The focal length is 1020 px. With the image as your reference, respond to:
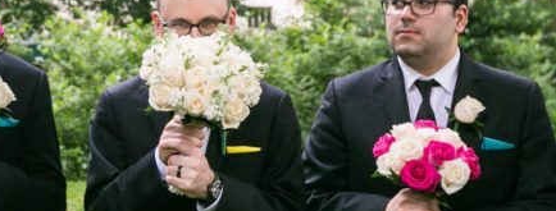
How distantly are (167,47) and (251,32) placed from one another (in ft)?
38.5

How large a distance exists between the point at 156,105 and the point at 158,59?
176mm

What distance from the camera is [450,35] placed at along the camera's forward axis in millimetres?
4744

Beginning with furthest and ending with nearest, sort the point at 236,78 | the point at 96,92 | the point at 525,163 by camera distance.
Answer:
the point at 96,92
the point at 525,163
the point at 236,78

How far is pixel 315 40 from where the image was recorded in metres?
14.8

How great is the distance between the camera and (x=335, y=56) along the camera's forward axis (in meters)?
14.6

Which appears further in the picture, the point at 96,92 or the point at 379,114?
the point at 96,92

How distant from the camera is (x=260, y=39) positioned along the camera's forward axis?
14945 mm

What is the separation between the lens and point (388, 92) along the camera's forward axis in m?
4.70

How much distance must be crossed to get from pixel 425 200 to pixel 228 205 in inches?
32.0

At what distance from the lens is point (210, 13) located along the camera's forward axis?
4434 mm

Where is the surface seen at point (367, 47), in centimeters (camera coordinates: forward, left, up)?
(1485, -127, 83)

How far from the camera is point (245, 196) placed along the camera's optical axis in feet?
13.5

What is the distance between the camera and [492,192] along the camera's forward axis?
460 centimetres

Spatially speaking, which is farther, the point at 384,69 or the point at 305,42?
the point at 305,42

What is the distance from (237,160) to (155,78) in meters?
0.72

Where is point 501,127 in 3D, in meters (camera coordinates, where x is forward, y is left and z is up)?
(4.63, -0.98, -0.10)

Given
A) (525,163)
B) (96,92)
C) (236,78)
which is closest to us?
(236,78)

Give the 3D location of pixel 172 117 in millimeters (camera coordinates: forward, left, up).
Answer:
(4372, 456, -50)

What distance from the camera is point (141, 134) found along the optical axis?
436 cm

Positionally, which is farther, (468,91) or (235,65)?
(468,91)

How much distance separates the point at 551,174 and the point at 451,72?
0.62 metres

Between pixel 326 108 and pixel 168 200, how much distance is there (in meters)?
0.96
